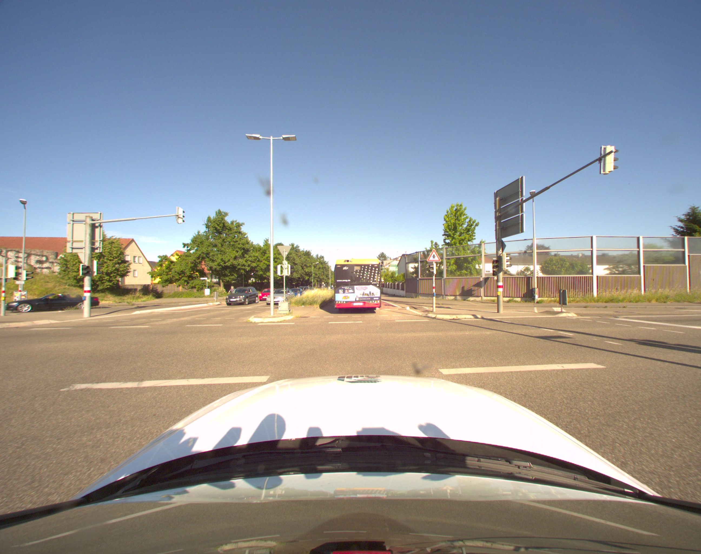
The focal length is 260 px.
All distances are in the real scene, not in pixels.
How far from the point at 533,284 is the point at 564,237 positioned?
4.36 m

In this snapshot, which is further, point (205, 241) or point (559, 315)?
point (205, 241)

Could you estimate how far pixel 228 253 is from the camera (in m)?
40.7

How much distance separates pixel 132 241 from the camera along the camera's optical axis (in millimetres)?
51135

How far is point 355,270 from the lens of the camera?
1389cm

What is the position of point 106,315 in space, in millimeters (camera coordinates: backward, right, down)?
(-16516, -15656, 2495)

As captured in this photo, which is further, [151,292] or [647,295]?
[151,292]

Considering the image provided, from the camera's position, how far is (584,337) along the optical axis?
729cm

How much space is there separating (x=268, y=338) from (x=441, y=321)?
7128 millimetres

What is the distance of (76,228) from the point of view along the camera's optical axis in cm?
1511

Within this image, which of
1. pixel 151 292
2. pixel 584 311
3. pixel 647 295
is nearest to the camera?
pixel 584 311

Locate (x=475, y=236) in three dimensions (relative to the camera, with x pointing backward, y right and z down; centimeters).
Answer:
(-2908, 1329, -430)

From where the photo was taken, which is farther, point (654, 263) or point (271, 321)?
point (654, 263)

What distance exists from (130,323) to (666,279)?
36.3 m

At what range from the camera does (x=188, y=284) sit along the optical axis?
3973 centimetres

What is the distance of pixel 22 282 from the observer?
21090mm

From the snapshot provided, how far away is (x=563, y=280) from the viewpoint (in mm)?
21001

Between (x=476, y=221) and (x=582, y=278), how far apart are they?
36.5 ft

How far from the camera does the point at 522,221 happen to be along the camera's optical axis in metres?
12.9

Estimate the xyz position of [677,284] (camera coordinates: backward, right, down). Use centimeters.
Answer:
(-2094, 2574, 75)

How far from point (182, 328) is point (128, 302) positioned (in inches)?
979

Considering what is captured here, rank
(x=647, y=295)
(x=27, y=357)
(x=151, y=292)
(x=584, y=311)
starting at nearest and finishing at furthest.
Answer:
1. (x=27, y=357)
2. (x=584, y=311)
3. (x=647, y=295)
4. (x=151, y=292)

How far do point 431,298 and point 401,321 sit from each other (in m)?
18.8
